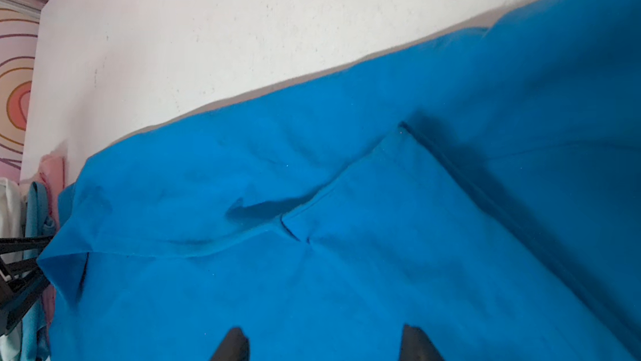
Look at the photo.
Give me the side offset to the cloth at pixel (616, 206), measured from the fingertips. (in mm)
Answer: 99 to the right
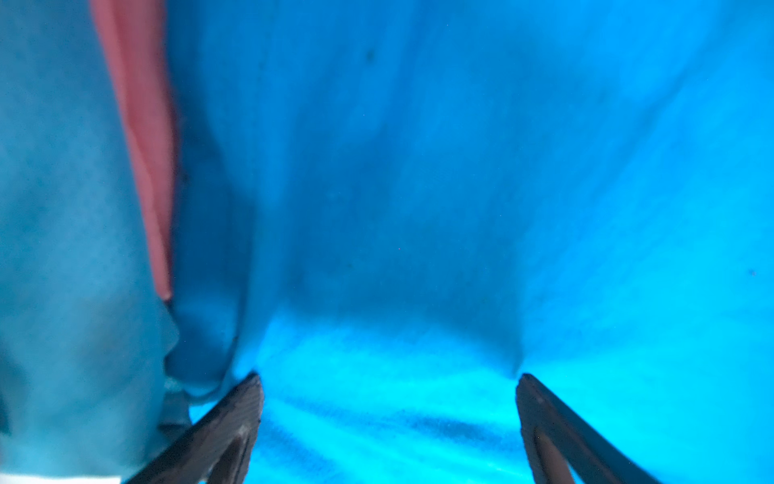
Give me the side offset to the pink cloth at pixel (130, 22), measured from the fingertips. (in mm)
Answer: 50 to the left
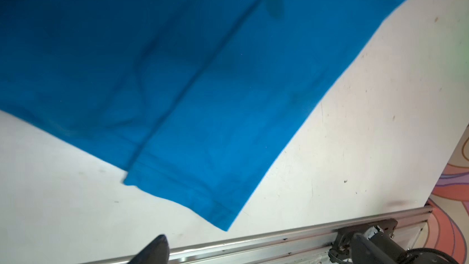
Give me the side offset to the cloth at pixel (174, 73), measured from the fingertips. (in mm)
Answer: 64 to the left
